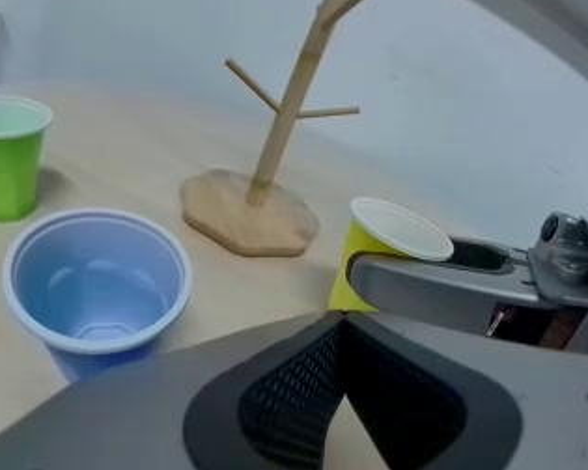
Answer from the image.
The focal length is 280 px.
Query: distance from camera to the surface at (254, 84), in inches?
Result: 9.7 in
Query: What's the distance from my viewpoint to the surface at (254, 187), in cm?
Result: 30.9 cm
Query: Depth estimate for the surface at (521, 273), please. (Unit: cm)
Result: 12.1 cm
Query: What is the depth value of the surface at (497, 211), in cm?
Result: 83.1 cm
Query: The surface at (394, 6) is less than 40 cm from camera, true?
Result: No
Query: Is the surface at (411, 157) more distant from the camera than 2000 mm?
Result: No
